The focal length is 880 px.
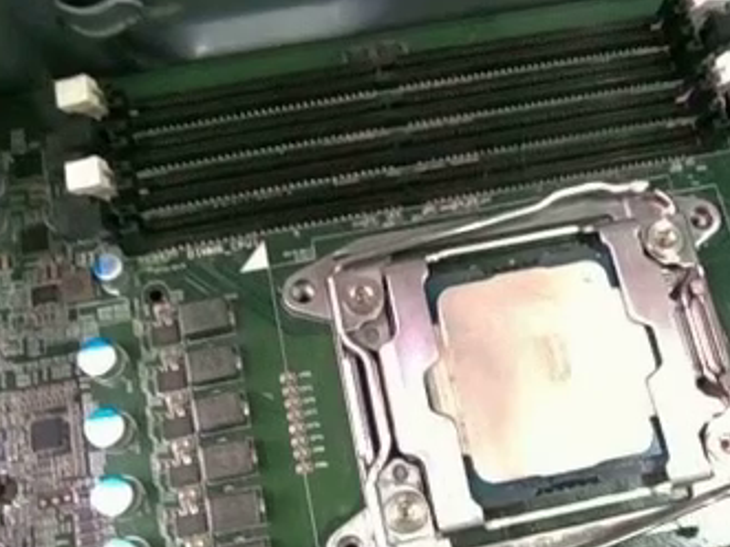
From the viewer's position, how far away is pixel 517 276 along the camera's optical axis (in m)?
0.190

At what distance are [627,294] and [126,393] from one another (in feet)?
0.362

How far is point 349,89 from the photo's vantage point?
0.683ft

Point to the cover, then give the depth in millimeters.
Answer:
(391, 393), 185 millimeters

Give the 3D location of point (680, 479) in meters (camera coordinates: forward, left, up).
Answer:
(0.180, -0.066, -0.043)

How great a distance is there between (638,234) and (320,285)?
0.237 feet

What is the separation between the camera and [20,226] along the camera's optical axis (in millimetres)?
200

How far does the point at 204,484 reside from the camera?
18.3 cm

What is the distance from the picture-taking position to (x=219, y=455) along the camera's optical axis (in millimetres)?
179

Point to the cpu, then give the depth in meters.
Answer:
(543, 369), 0.184 meters

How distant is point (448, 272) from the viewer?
195mm

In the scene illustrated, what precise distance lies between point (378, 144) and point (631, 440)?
0.086 m

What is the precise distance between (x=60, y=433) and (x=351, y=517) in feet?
0.210

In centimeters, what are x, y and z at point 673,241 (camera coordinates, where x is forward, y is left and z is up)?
(19.5, -6.9, 0.7)

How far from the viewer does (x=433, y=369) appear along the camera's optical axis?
18.5 cm

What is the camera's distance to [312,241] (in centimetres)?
20.0

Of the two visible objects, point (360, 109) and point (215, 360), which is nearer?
point (215, 360)

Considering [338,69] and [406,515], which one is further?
[338,69]
